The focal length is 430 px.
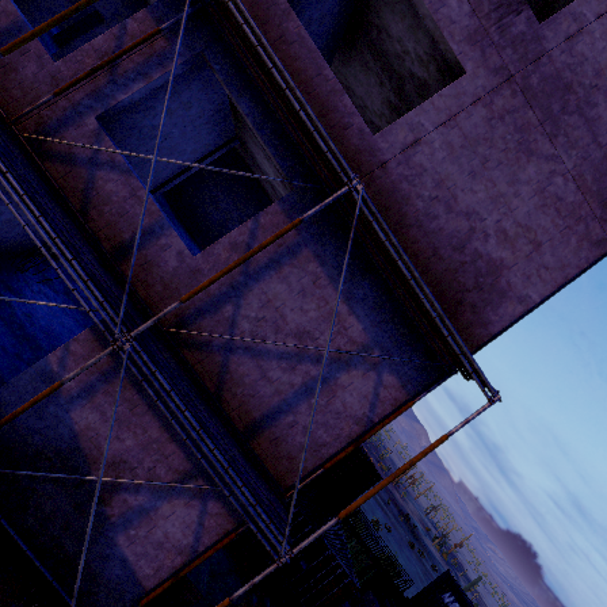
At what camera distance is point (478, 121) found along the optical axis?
8003mm

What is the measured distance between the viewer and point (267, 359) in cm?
817

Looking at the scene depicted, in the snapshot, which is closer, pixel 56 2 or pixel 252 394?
pixel 252 394

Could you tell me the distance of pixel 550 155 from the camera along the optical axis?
27.0 feet

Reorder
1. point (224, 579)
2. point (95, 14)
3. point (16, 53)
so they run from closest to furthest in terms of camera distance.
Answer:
point (16, 53) < point (224, 579) < point (95, 14)

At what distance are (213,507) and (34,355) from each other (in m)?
6.22

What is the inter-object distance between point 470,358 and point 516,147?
4451 millimetres

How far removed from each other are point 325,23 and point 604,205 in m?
7.93

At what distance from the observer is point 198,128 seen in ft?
39.8

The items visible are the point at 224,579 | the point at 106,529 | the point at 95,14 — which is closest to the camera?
the point at 106,529

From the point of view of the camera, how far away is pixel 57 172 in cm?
742

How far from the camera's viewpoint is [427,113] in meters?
7.89

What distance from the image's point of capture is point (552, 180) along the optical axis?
8284mm

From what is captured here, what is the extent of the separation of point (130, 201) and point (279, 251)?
2.75 meters

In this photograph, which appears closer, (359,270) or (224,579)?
(359,270)

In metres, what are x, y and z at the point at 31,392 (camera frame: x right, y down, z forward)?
(-4.71, 1.51, 7.83)

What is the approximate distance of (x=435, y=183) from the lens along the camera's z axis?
8068 mm

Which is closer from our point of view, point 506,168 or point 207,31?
point 207,31

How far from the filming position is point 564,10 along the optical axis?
311 inches

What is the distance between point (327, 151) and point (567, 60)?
19.1 ft

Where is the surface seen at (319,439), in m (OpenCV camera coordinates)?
(0.31, 2.54, 8.45)

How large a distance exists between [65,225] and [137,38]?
3.54m

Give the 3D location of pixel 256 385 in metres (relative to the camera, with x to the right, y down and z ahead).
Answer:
(-0.85, 1.49, 8.21)
